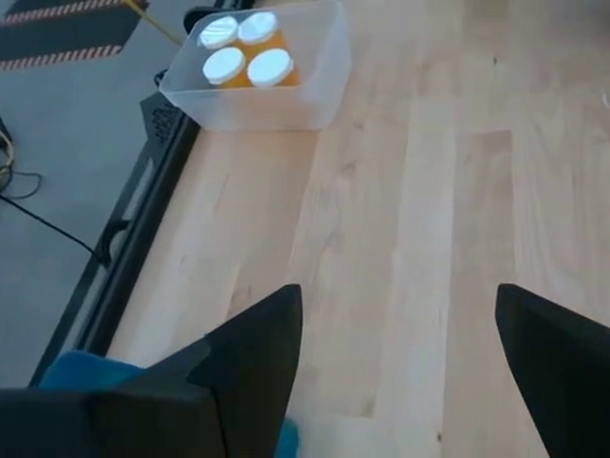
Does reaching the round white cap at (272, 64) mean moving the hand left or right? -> left
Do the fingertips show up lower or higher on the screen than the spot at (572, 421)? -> higher
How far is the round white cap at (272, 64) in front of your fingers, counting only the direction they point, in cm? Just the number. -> 32.8
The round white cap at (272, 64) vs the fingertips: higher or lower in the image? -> higher
